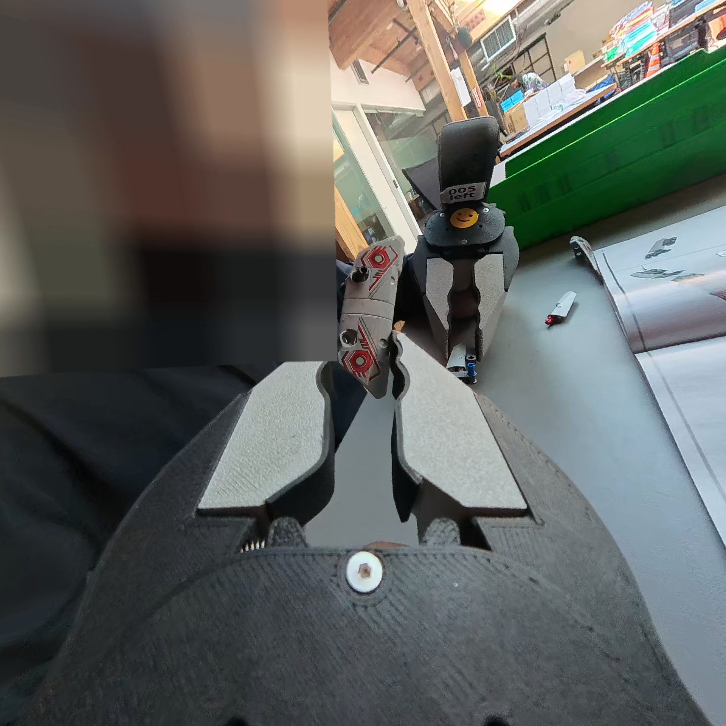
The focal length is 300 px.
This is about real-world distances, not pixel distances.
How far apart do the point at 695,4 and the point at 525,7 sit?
251.8 centimetres

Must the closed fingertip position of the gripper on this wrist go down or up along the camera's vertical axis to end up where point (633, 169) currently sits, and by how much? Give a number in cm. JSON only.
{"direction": "up", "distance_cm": 20.5}

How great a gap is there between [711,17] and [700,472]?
19.814ft

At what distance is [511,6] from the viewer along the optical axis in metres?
4.646

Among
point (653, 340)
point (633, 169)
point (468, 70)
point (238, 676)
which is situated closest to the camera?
point (238, 676)

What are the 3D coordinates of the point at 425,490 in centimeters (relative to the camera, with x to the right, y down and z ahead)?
(1.4, 2.8, 6.8)

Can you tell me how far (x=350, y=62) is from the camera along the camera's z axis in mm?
4350

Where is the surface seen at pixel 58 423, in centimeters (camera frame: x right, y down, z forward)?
(-23.1, 4.6, 23.2)

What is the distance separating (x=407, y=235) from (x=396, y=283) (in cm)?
529.8

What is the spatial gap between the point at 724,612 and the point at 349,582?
0.140m

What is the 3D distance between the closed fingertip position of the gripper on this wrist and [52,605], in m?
0.274

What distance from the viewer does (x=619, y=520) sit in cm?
13.5

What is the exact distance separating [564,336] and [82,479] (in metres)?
0.403

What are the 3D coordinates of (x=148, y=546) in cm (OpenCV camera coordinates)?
(-4.0, 3.4, 5.6)

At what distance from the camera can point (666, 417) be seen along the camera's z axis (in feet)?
0.505

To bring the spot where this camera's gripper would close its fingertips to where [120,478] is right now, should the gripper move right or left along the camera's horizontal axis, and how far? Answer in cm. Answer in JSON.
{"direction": "left", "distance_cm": 19.8}

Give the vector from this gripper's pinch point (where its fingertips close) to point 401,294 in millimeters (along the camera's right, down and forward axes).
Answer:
(56, -85, 290)

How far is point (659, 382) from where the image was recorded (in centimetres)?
16.8

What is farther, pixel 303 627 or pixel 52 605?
pixel 52 605

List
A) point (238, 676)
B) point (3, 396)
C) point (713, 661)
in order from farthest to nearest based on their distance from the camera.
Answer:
point (3, 396) > point (713, 661) > point (238, 676)

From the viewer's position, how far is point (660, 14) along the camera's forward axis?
11.833 feet

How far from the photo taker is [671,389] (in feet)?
0.530

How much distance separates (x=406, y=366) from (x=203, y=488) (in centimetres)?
7.0

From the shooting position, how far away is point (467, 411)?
0.089m

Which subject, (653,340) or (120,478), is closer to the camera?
(653,340)

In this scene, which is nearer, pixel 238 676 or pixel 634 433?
pixel 238 676

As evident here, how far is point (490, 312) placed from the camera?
25.7 cm
